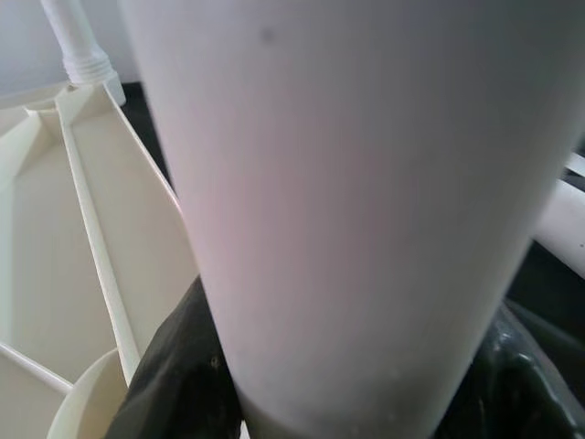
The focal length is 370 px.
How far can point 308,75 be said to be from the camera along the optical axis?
0.043m

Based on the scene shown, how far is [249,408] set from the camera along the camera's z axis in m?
0.063

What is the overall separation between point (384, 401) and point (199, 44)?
0.184ft

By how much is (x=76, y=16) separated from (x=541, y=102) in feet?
1.454

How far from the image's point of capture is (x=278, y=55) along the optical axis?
4.3 cm

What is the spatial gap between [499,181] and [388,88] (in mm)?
19

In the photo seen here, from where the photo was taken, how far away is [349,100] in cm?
4.3

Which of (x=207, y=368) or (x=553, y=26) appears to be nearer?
(x=553, y=26)

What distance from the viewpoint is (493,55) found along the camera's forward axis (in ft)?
0.130

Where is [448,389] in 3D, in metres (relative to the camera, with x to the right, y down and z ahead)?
(0.025, 0.028, 0.058)

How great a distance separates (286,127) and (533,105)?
29mm

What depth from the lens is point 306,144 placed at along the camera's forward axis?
0.149ft

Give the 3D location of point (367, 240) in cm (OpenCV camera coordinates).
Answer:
(1.0, 0.3, 5.1)

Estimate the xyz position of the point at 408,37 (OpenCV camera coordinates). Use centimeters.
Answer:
(1.2, -1.9, 3.9)

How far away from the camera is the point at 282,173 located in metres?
0.048

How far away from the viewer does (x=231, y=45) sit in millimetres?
44

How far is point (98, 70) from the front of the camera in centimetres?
38.0
